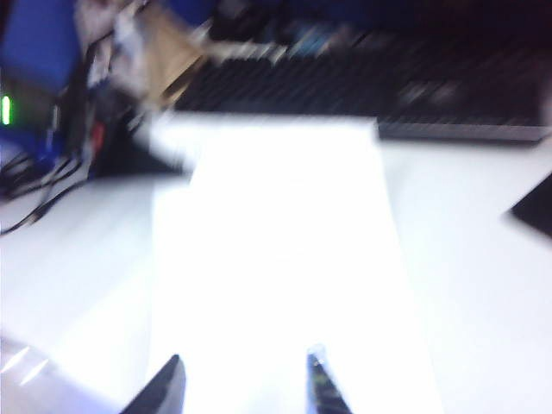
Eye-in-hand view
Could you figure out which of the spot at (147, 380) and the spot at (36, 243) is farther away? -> spot at (36, 243)
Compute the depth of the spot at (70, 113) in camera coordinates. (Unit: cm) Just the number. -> 27.0
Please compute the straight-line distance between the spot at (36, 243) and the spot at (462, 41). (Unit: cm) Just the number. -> 52.8
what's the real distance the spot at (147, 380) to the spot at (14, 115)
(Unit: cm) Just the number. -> 21.2
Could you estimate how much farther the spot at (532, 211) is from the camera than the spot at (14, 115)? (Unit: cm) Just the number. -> 7.9
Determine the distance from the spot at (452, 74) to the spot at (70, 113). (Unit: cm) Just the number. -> 37.0
